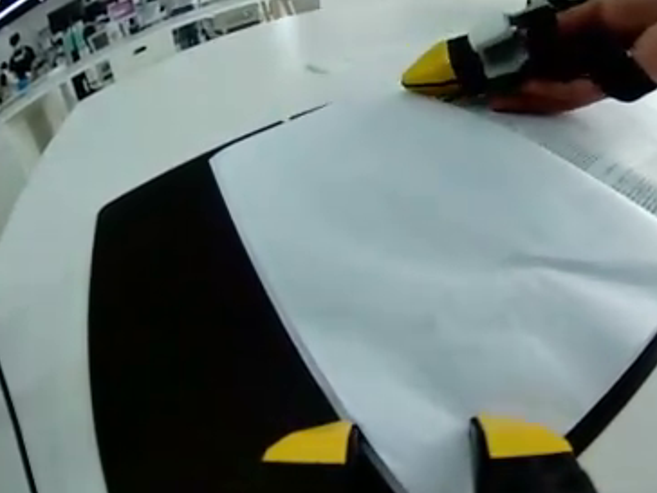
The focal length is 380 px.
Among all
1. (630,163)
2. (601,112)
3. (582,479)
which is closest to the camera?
(582,479)

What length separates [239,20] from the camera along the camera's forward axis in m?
3.56

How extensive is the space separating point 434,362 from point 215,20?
4431 mm

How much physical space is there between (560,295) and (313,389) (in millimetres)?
110

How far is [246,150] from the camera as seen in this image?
29.8 cm

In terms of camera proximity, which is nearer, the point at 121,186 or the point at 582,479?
the point at 582,479

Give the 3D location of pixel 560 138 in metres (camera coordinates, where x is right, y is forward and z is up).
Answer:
(0.157, 0.221, 0.078)

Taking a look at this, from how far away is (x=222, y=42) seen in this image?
0.78 meters

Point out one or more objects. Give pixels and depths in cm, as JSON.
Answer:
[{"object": "blank page", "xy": [444, 250], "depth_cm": 17.5}]

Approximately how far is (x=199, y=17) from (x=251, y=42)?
1.66 metres

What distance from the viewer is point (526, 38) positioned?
216 mm

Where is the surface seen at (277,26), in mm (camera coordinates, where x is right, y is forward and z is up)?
(-146, 787, 510)

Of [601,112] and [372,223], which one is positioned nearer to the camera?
[372,223]

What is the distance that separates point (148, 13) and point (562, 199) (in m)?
4.96

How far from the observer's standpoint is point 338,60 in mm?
451

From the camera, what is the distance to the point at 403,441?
0.12 m

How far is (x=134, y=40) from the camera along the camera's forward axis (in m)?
1.82

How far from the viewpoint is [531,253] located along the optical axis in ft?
0.52
